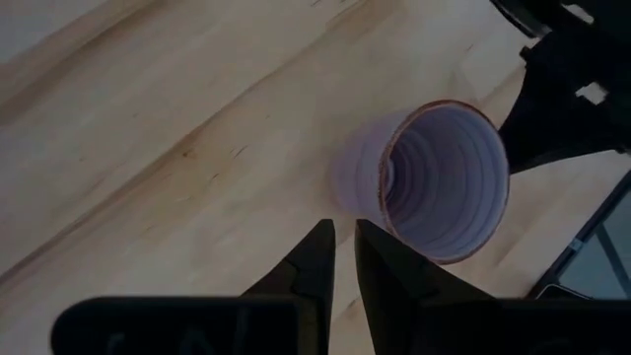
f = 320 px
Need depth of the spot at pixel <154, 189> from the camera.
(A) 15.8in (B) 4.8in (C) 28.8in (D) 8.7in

(D)

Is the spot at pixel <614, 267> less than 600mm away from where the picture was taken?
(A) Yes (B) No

(A)

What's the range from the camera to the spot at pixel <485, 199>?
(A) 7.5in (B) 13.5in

(A)

